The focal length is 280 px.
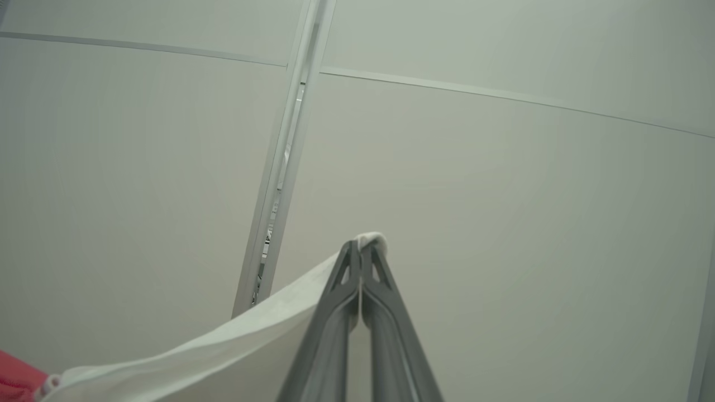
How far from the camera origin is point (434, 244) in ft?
1.693

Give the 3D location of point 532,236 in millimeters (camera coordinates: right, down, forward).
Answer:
(316, 26, 496)

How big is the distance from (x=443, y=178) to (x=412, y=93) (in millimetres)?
178

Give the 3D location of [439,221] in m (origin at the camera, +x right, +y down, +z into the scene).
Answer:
(0.153, -0.001, 0.518)

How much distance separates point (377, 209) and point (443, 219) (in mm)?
125

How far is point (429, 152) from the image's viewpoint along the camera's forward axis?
527 millimetres

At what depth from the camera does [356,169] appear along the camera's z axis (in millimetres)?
540

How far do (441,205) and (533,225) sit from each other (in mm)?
169

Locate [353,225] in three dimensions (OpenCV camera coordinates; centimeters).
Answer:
(-0.9, 0.6, 53.5)

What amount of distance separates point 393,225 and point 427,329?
0.658 ft

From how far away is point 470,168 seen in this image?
51.6 cm

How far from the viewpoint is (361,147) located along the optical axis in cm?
54.2

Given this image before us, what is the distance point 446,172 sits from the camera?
1.709ft

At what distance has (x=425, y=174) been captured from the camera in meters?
0.525

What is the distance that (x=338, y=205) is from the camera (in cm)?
54.0

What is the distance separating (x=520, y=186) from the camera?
0.504 metres
